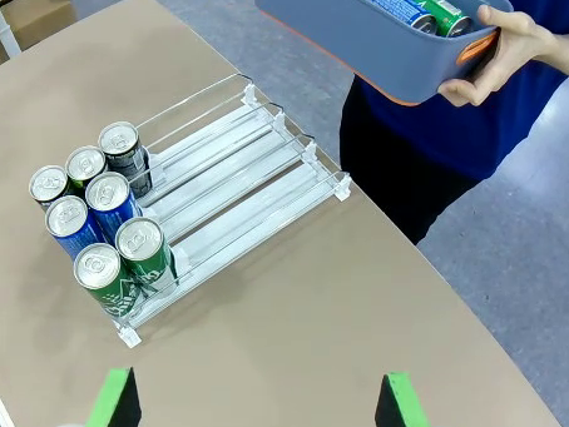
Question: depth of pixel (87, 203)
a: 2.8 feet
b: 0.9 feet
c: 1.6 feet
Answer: c

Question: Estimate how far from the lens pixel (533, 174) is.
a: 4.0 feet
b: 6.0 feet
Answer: b

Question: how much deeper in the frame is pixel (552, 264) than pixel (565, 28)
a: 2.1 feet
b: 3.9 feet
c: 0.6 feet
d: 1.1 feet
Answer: b

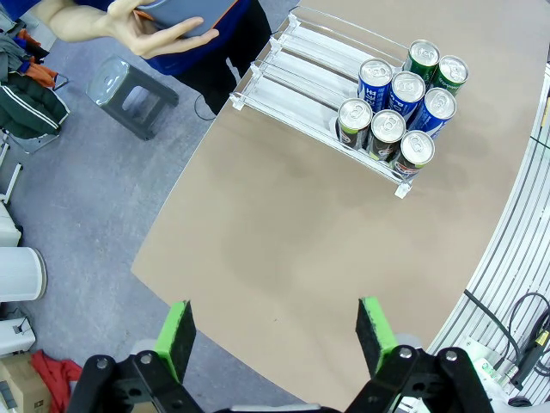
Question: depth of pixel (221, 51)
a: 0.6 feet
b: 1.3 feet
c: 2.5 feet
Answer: c

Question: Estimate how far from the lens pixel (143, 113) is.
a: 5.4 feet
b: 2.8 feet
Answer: a

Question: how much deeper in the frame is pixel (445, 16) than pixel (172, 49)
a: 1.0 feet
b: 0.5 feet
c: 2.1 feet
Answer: b

